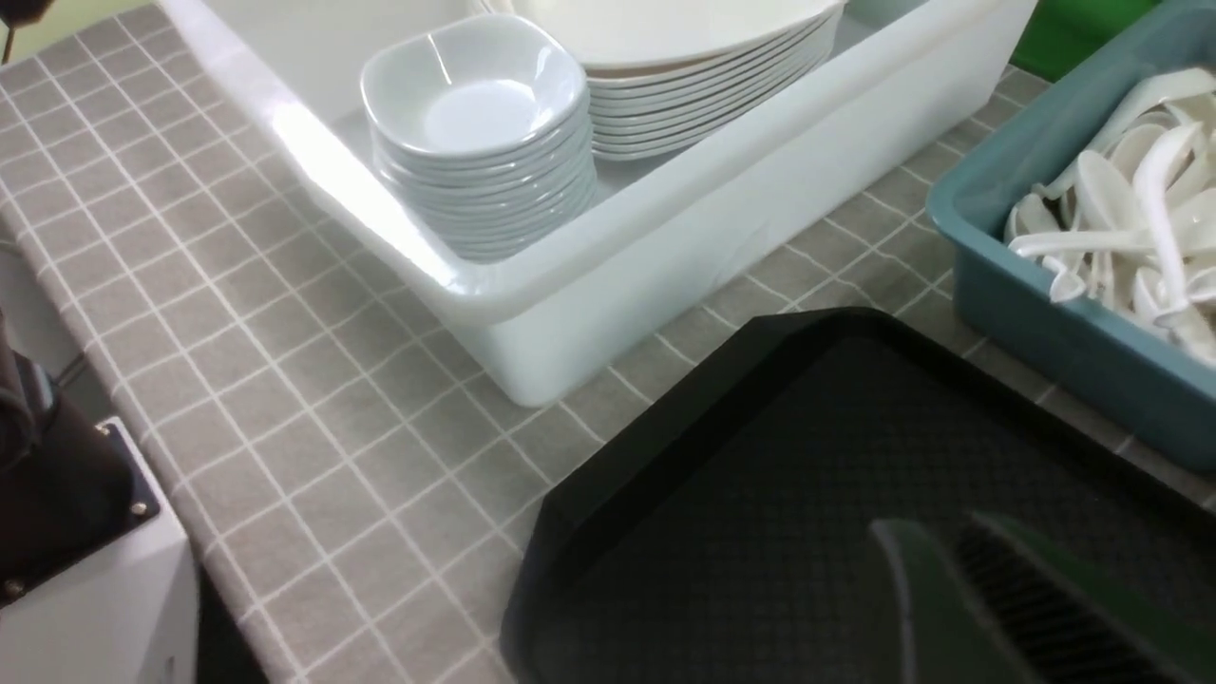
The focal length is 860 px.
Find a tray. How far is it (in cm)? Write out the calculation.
Location: (833, 428)
Endpoints: (544, 503), (1168, 488)
Span in pixels = sqrt((1168 - 544)^2 + (503 - 488)^2) = 624 px
Physical span ≈ 32.7 cm
Depth = focal length * physical span / span in pixels = 860 * 32.7 / 624 = 45.1 cm
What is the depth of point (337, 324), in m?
0.566
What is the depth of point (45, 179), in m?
0.669
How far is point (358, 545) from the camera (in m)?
0.472
